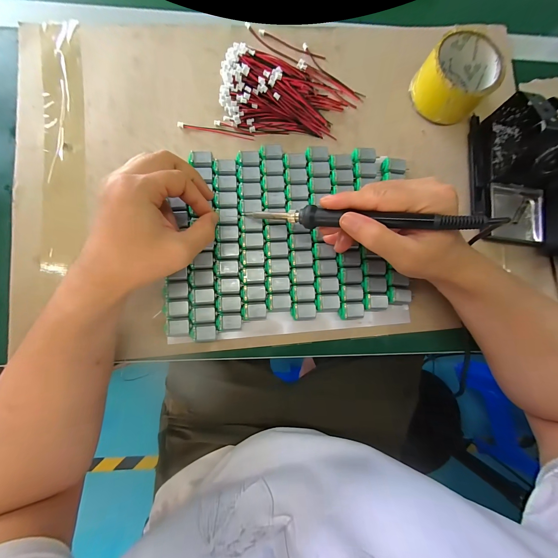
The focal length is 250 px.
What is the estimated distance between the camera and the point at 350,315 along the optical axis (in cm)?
27.3

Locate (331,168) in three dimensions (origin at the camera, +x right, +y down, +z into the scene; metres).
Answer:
(0.062, -0.131, 0.292)

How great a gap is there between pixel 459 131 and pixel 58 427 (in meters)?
0.554

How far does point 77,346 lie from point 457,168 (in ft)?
1.490

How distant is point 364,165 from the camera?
0.295 metres

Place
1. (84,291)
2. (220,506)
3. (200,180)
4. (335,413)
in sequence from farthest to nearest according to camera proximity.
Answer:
(335,413), (220,506), (200,180), (84,291)

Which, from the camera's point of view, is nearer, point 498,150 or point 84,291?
point 84,291

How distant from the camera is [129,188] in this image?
0.183m

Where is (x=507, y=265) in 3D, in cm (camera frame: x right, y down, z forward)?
(28.7, -1.7, 31.0)

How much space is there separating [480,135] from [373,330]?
28.5 centimetres

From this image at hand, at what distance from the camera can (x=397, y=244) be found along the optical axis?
0.652ft

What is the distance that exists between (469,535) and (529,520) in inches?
3.09

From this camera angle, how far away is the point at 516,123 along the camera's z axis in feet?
1.058

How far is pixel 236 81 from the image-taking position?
0.282 metres

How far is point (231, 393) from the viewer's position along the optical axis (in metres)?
0.389

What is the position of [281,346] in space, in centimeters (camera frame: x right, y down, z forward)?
(0.3, 7.6, 27.9)

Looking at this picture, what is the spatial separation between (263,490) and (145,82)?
20.20 inches

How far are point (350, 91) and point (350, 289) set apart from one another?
0.257 meters

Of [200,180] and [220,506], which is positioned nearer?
[200,180]

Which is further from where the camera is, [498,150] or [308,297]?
[498,150]

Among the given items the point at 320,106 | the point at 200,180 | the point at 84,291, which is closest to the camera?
the point at 84,291

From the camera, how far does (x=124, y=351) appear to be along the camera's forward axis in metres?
0.264

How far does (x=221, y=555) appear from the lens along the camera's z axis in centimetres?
23.3
